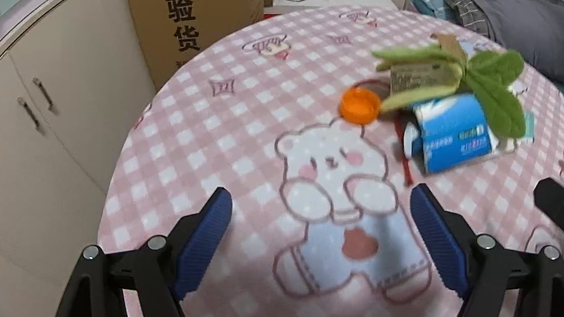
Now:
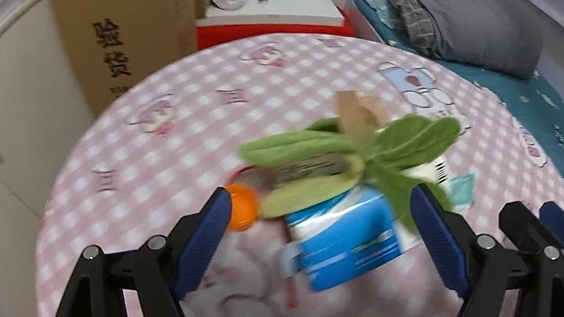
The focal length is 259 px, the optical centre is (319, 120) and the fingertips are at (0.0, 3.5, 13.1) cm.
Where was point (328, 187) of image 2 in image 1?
[437, 87]
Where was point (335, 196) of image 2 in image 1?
[442, 95]
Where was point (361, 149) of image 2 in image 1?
[460, 60]
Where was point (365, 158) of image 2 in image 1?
[463, 67]
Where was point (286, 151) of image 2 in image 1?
[411, 52]
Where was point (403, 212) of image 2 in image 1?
[491, 114]
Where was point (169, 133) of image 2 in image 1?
[287, 58]
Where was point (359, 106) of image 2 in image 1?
[453, 41]
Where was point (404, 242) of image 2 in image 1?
[492, 143]
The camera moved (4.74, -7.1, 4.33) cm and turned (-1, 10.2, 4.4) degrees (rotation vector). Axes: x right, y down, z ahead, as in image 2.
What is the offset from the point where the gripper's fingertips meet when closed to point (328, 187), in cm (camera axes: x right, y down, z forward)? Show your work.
Match in image 1: (437, 87)
Lens distortion: small
Corrected for the turn = (437, 87) rotated by (1, -10.2, -4.4) degrees = (382, 78)
Shift in y = 78 - 187 = -109 px
Pixels from centre = 78 - 120 = -42 px
Depth = (focal length * move down - pixels from centre * move ahead) / shift = (259 * (-7.1) - (-42) * 4.33) / (-109) = (-1838.9 - (-181.86)) / (-109) = -1657.04 / (-109) = 15.2 cm
Right of the camera = (x - centre x) * depth / focal length = (328 - 319) * 15.2 / 259 = 0.5 cm
Down from the camera = (y - centre y) * depth / focal length = (187 - 120) * 15.2 / 259 = 3.9 cm
From the fingertips = (right, down, depth) - fingertips = (0.5, 3.9, 15.2) - (0.0, 3.5, 13.1) = (0.5, 0.4, 2.1) cm
Would closing now pinch that exact spot? no
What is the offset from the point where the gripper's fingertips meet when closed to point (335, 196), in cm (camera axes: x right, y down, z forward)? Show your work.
Match in image 1: (442, 95)
Lens distortion: small
Corrected for the turn = (442, 95) rotated by (1, -10.2, -4.4) degrees = (387, 85)
Shift in y = 85 - 196 = -111 px
Pixels from centre = 85 - 120 = -35 px
Depth = (focal length * move down - pixels from centre * move ahead) / shift = (259 * (-7.1) - (-35) * 4.33) / (-111) = (-1838.9 - (-151.55)) / (-111) = -1687.35 / (-111) = 15.2 cm
Right of the camera: about 0.9 cm
Down from the camera: about 4.7 cm
From the fingertips = (right, down, depth) - fingertips = (0.9, 4.7, 15.2) - (0.0, 3.5, 13.1) = (0.9, 1.2, 2.1) cm
Would closing now pinch that exact spot? no
